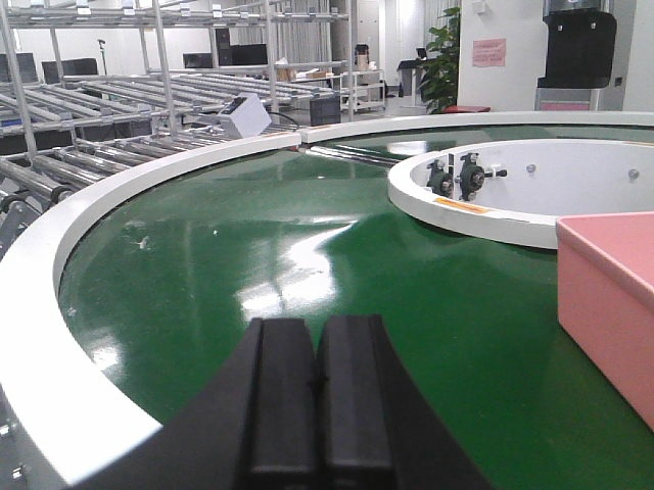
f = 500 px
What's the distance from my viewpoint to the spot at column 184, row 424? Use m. 0.081 meters.
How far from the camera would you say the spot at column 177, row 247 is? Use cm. 69.5 centimeters.
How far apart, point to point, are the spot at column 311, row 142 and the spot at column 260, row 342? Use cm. 134.2 centimeters.
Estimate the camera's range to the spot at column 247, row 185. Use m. 1.007 meters.
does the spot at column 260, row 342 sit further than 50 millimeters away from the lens Yep.
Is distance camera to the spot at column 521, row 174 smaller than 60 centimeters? Nope.
